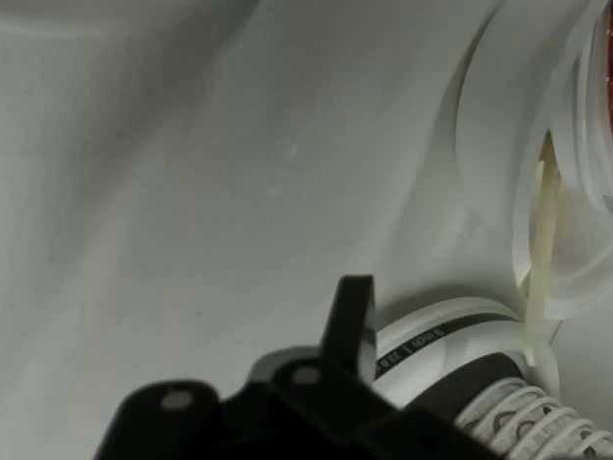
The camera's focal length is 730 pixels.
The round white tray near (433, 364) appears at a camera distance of 25.1 centimetres.
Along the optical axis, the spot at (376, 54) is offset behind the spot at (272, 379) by 10.4 centimetres.
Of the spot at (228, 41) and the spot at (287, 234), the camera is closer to the spot at (228, 41).
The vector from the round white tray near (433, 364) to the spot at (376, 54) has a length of 10.8 centimetres.
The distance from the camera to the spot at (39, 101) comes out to 16.5 centimetres.
